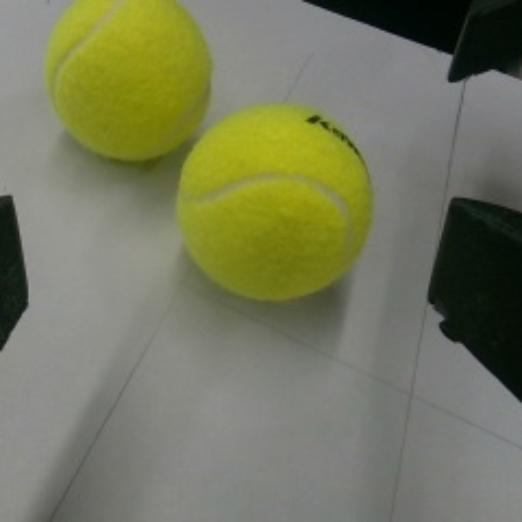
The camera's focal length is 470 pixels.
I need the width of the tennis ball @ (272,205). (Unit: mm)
61 mm.
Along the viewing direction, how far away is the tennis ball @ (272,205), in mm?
135 mm.
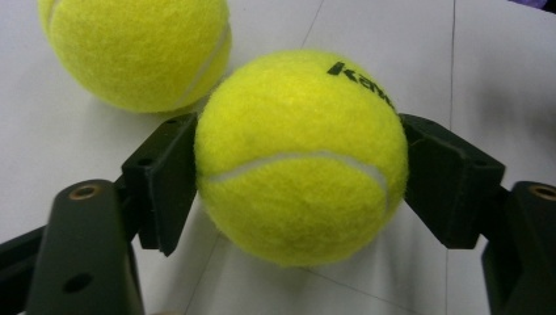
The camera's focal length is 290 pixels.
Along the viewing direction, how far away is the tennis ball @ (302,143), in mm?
59 mm.
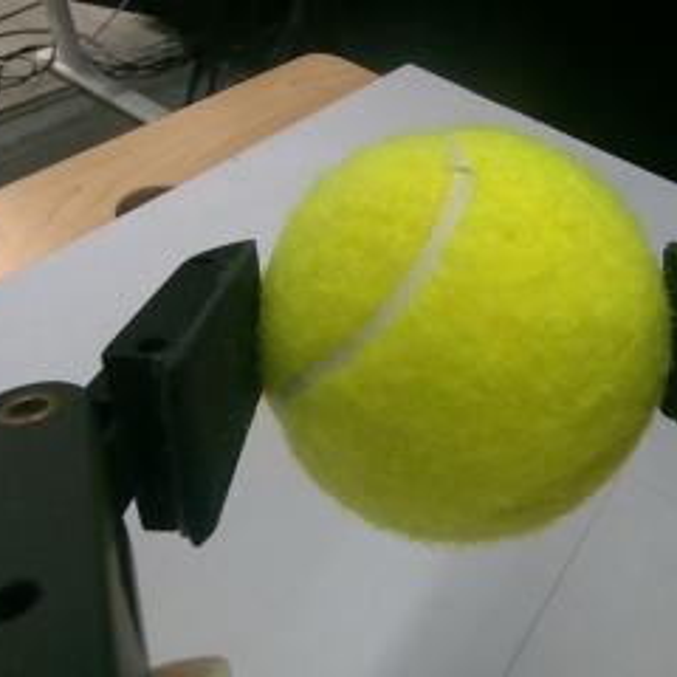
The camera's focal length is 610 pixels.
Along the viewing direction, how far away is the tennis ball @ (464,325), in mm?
82 mm.
